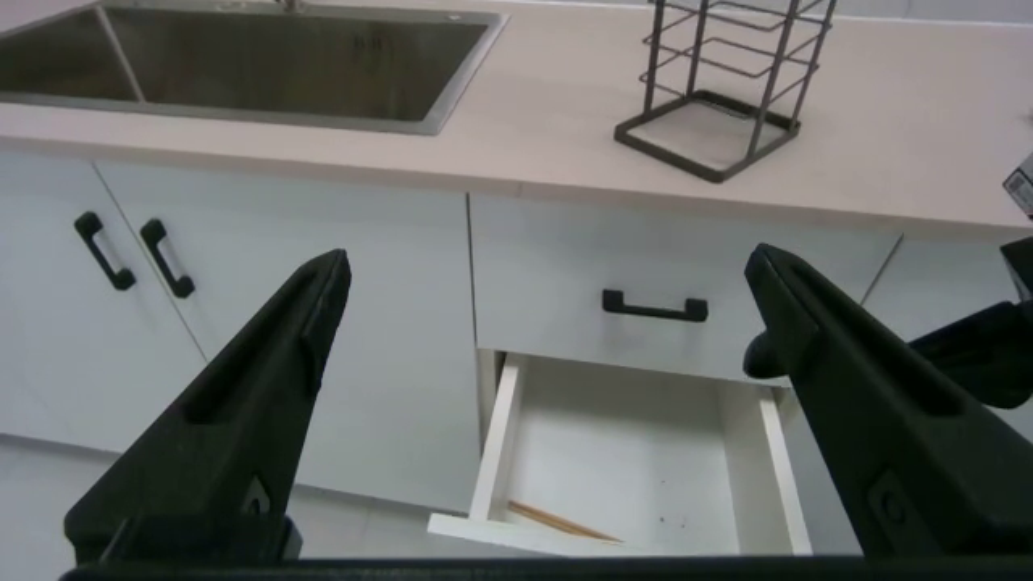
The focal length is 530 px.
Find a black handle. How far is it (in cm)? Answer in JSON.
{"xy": [87, 223], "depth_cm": 57.2}
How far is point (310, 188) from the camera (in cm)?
49.6
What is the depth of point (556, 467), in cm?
69.2
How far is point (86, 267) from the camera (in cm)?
63.1
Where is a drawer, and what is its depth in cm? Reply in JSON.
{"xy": [639, 452], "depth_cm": 71.0}
